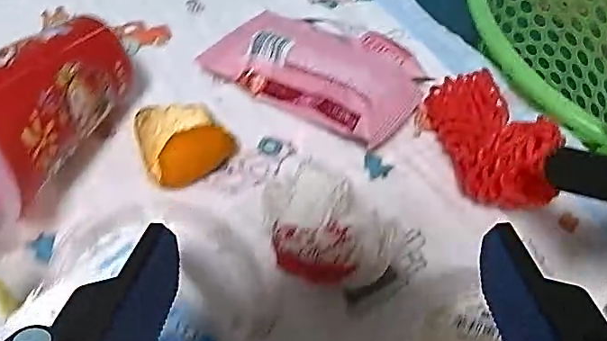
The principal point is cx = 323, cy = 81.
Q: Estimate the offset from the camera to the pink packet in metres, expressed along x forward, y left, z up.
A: 0.302, -0.014, 0.003
